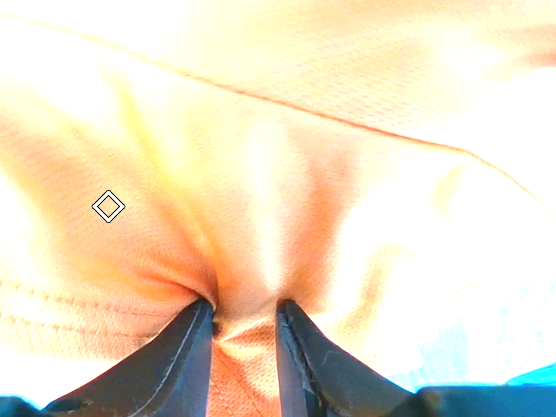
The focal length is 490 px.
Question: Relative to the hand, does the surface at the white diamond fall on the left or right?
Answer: left

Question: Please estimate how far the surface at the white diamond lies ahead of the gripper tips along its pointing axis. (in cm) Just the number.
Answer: 0.8

